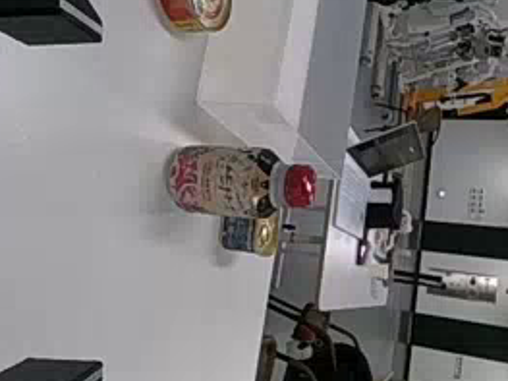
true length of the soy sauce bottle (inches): 5.3
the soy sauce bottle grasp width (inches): 2.3
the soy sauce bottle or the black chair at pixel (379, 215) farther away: black chair
